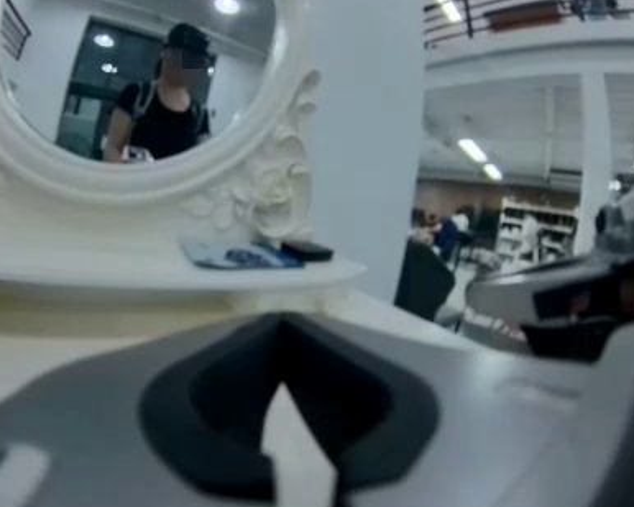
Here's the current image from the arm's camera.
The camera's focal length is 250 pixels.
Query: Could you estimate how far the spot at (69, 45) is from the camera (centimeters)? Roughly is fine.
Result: In camera coordinates, the spot at (69, 45) has a depth of 15 centimeters.
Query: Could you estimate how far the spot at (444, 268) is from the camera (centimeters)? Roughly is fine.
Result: In camera coordinates, the spot at (444, 268) has a depth of 115 centimeters.
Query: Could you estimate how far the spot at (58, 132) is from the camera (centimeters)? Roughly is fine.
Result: In camera coordinates, the spot at (58, 132) has a depth of 18 centimeters.
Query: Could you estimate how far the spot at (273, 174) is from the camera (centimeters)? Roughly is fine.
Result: In camera coordinates, the spot at (273, 174) has a depth of 36 centimeters.
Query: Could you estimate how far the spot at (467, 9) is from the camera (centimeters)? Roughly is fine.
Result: In camera coordinates, the spot at (467, 9) has a depth of 193 centimeters.
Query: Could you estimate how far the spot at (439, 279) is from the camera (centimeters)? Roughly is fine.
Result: In camera coordinates, the spot at (439, 279) has a depth of 118 centimeters.
